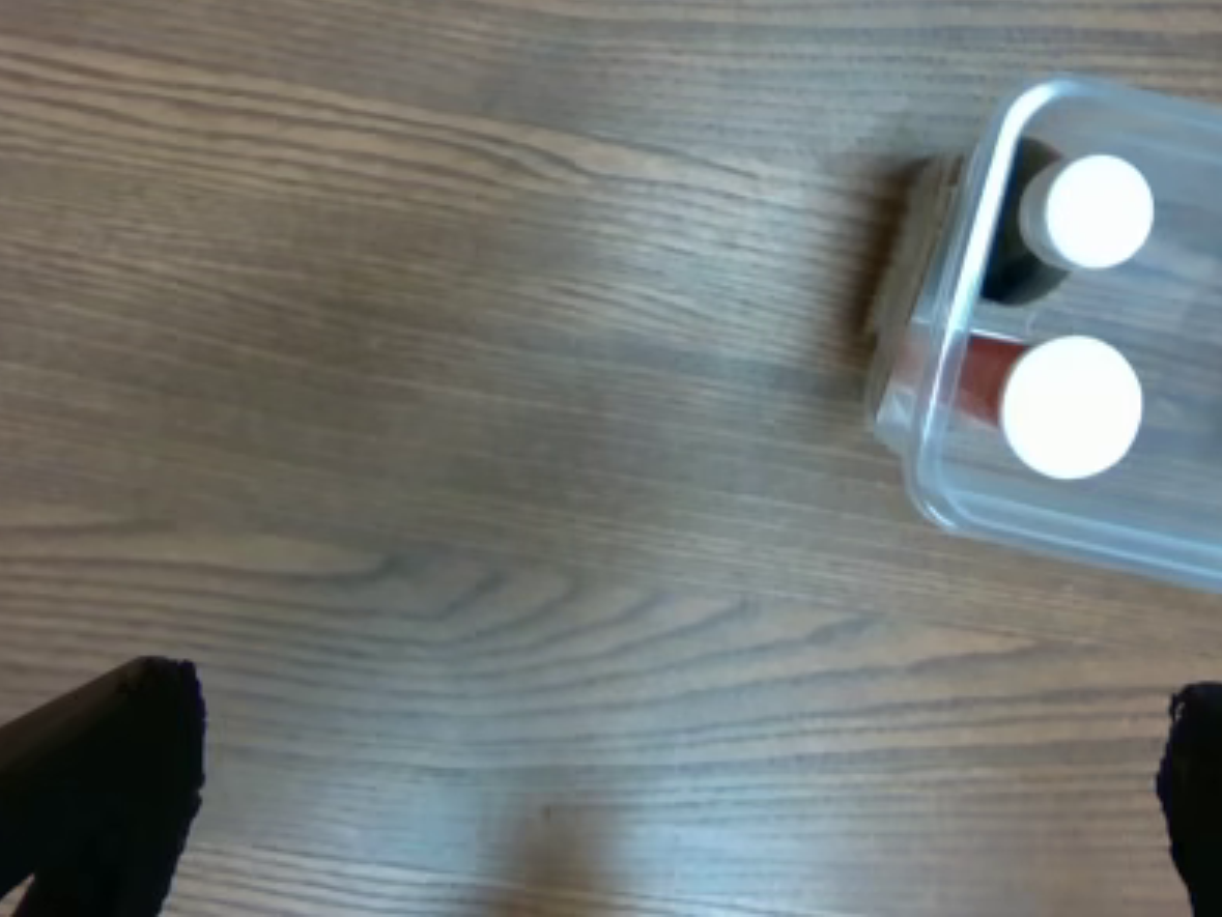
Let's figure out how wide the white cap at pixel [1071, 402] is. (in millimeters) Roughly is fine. 35
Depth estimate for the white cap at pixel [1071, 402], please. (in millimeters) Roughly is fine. 242
